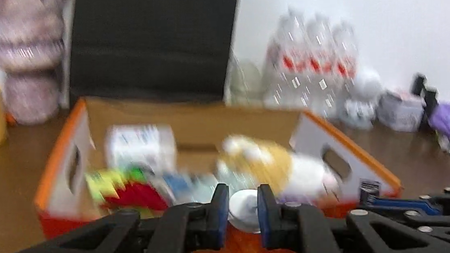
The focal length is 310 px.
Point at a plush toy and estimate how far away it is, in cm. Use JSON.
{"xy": [296, 177], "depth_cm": 31.1}
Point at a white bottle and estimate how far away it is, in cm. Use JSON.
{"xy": [318, 32], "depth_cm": 58.8}
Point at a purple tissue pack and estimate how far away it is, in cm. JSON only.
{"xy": [449, 120], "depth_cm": 57.9}
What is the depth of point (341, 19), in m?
0.626
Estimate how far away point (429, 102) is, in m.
0.699
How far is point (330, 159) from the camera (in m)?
0.400
